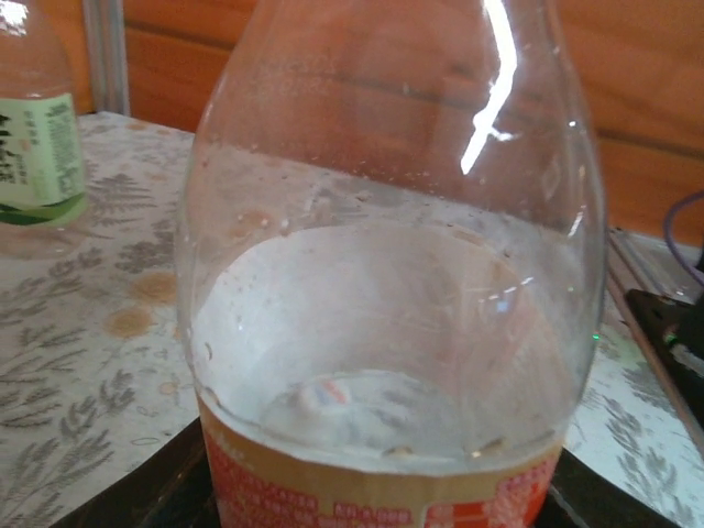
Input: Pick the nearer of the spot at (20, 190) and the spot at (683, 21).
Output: The spot at (20, 190).
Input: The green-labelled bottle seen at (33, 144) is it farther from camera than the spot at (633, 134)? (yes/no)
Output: No.
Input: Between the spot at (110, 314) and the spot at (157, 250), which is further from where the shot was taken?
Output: The spot at (157, 250).
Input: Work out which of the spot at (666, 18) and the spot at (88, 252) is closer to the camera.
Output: The spot at (88, 252).
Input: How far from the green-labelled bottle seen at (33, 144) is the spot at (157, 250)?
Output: 11 cm.
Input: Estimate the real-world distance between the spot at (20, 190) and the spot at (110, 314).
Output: 10 cm.
